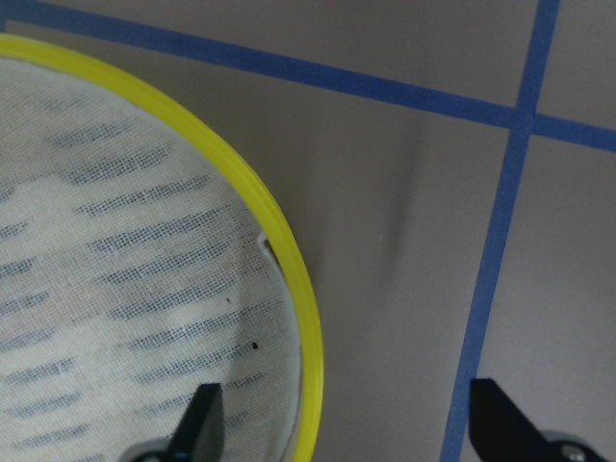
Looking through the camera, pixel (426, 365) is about 209 mm away.
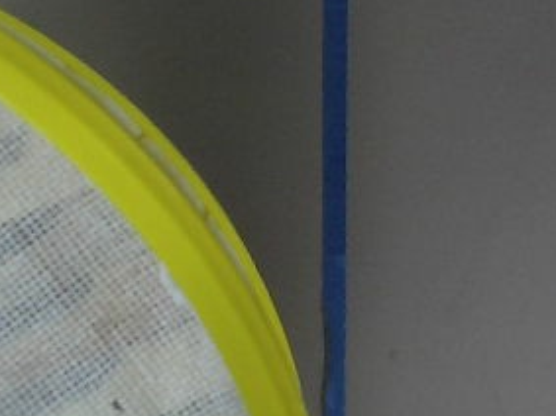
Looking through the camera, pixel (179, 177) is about 133 mm away.
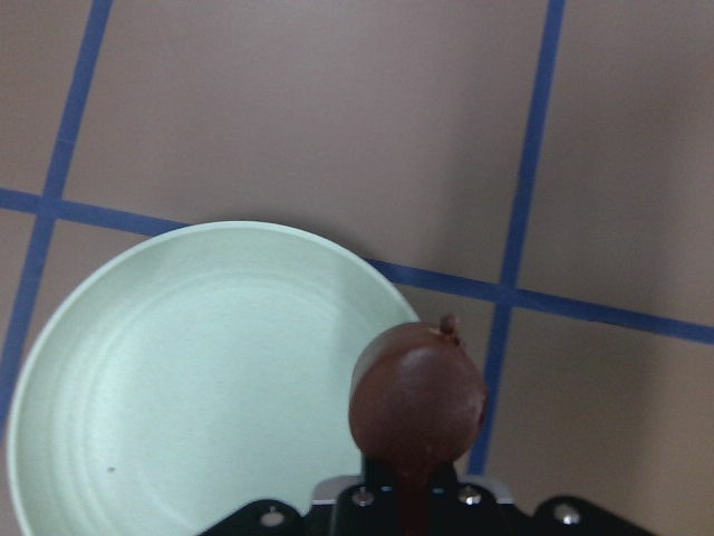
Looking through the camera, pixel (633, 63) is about 290 mm away.
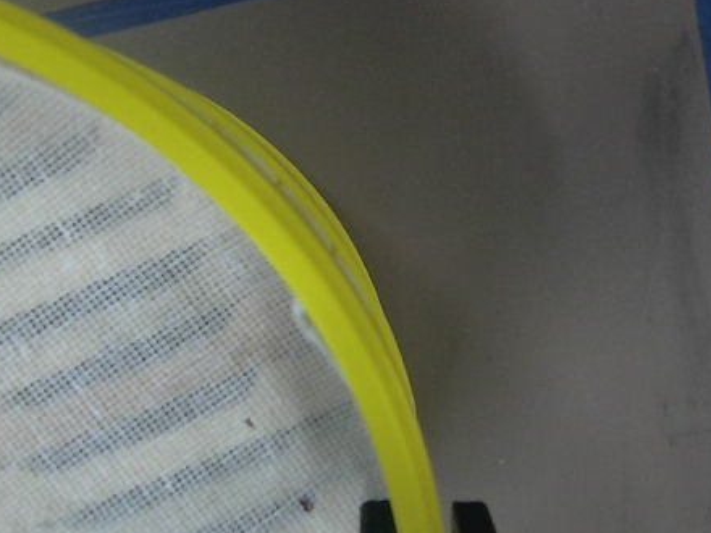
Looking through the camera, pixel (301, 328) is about 154 mm away.
